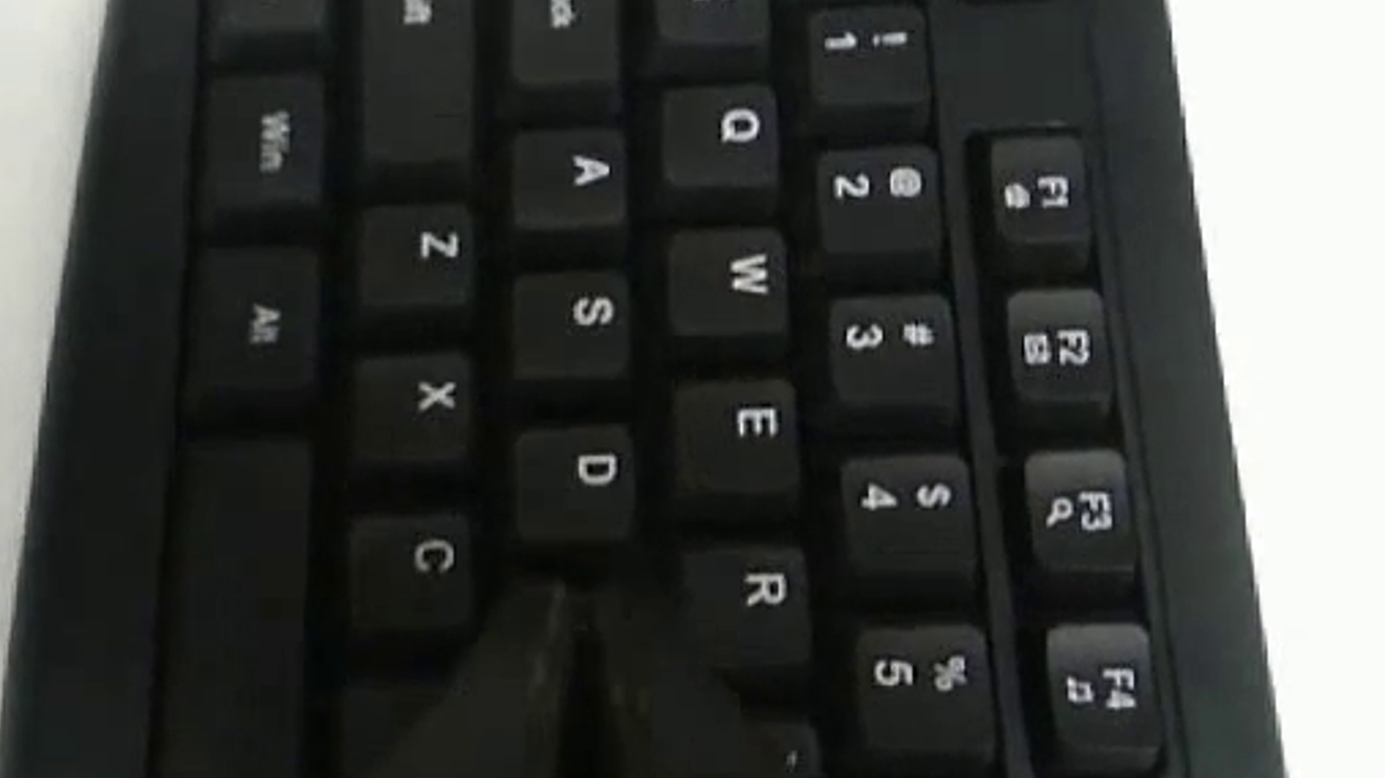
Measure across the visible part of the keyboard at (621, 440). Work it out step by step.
Physical size: about 13.9 cm
Edge pixels: (45, 425), (1231, 456)
Size in pixels = sqrt((1231 - 45)^2 + (456 - 425)^2) = 1186 px
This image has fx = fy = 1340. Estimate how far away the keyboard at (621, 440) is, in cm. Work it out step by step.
Depth = focal length * physical size / size in pixels = 1340 * 13.9 / 1186 = 15.7 cm
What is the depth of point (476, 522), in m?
0.154
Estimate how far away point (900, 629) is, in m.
0.146
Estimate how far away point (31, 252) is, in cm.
18.4
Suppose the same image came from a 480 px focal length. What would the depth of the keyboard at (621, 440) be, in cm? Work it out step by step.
Depth = focal length * physical size / size in pixels = 480 * 13.9 / 1186 = 5.6 cm
